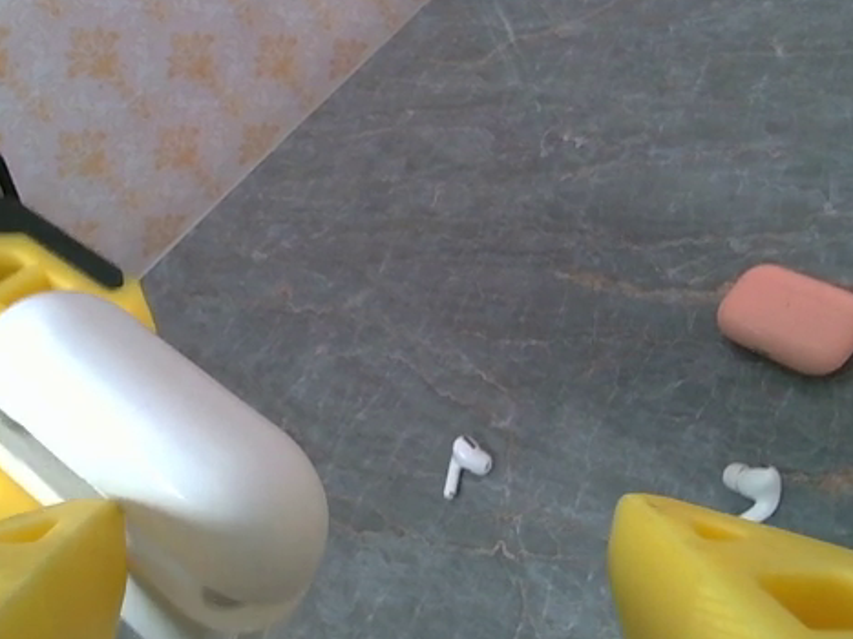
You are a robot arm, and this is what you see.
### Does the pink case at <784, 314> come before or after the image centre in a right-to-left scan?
Before

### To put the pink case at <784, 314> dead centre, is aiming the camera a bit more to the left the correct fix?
No

